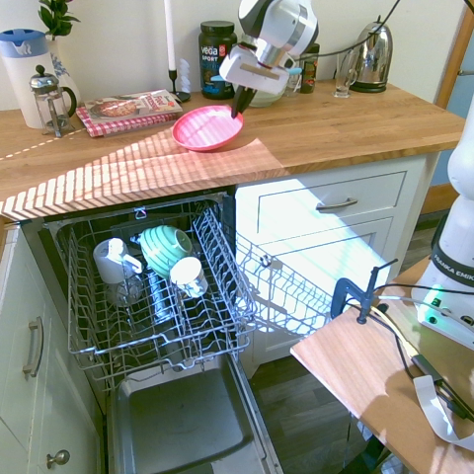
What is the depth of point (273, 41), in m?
0.846
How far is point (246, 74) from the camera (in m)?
0.973
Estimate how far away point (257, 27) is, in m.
0.805
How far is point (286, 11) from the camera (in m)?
0.801
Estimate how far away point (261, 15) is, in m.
0.784
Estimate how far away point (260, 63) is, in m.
0.962
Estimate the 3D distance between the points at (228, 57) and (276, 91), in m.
0.185
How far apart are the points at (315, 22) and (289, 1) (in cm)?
7.0
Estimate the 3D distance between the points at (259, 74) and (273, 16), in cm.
20.5
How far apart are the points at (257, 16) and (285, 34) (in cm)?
7.6
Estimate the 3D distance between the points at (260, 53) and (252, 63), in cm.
3.1
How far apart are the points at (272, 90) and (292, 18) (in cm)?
25.1
